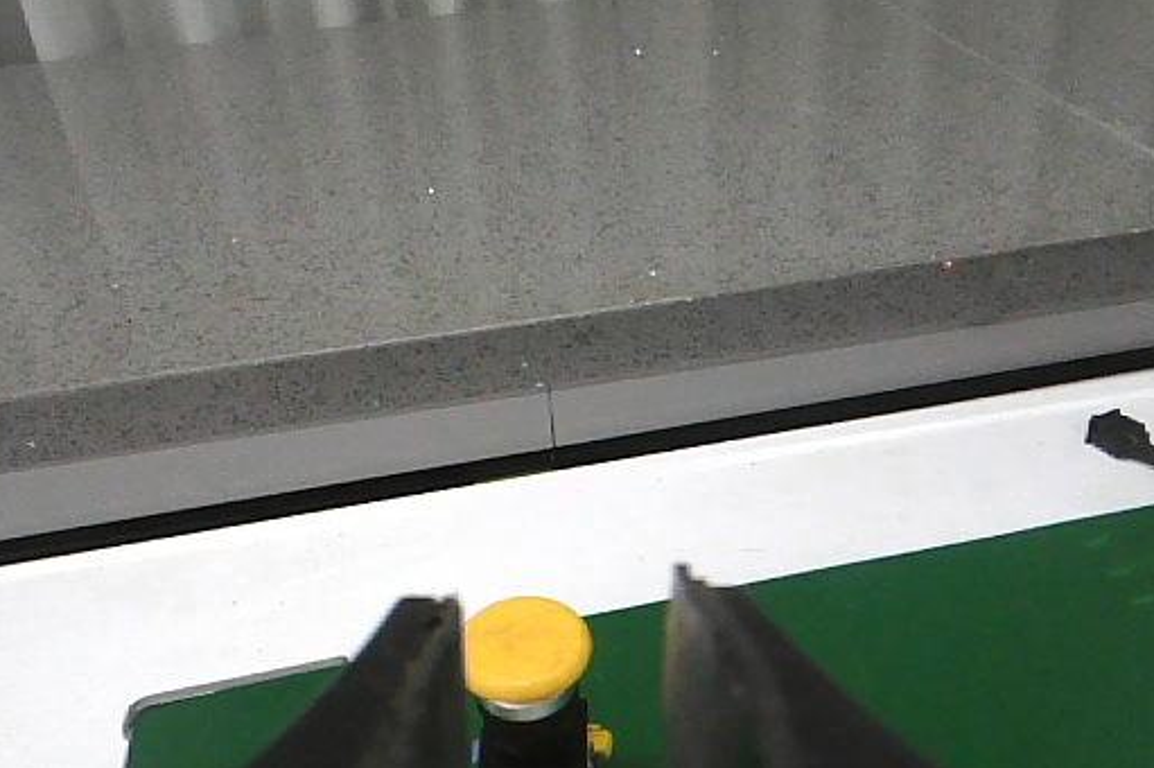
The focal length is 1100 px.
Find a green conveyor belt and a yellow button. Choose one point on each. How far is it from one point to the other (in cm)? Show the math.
Green conveyor belt: at (1087, 665), depth ~ 37.4 cm
Yellow button: at (525, 647), depth ~ 29.2 cm
Difference in the image plane ~ 18.8 cm
Depth difference = 37.4 - 29.2 = 8.2 cm
Straight-line distance = sqrt(difference in the image plane**2 + depth difference**2) = sqrt(18.8**2 + 8.2**2) = 20.5 cm
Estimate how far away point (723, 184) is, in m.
0.68
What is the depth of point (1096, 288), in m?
0.61
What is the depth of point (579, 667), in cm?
28.8
